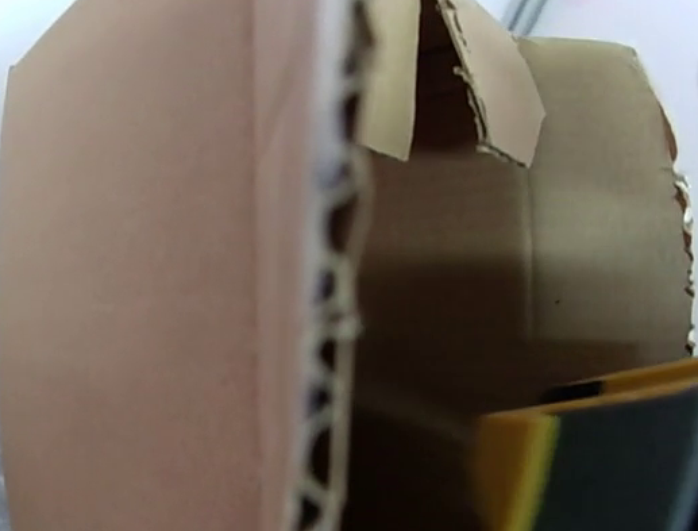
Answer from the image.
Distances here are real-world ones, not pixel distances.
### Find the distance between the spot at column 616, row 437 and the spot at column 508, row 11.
68.4 cm

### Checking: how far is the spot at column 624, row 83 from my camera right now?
16.2 cm

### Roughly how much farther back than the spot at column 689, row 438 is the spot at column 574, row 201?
9.1 cm

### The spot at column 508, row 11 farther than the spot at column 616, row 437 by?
55.9 cm

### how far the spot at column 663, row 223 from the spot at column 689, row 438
9.0 cm

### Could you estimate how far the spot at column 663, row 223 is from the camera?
15.5 cm

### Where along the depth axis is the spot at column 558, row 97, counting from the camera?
17.7 cm

